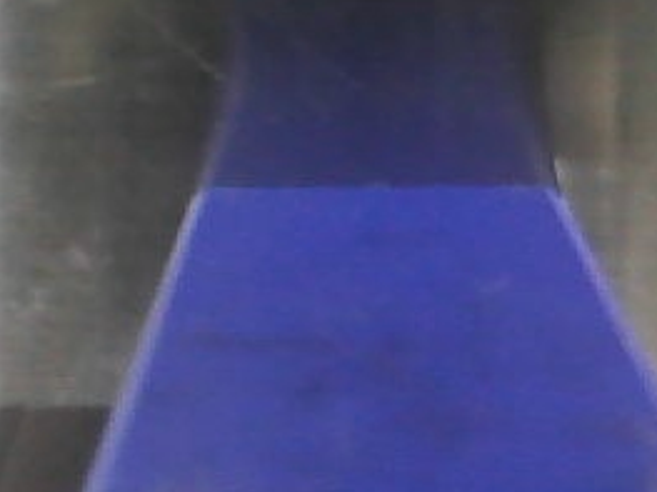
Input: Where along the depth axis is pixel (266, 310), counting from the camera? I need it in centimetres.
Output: 10.1 centimetres
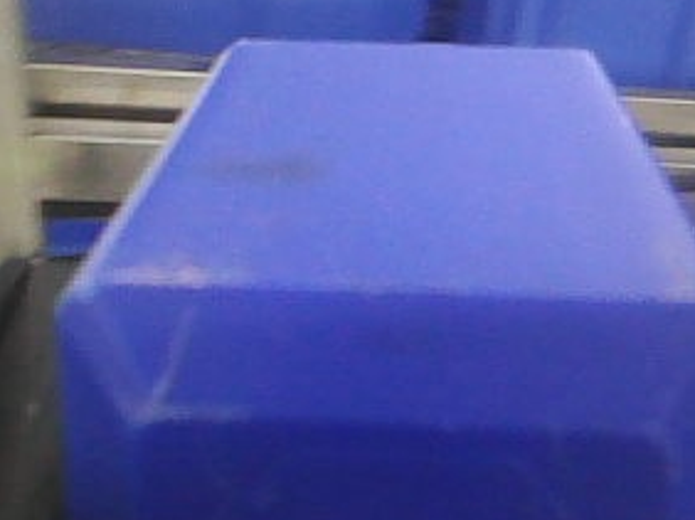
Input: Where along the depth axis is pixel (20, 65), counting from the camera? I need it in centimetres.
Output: 63.6 centimetres
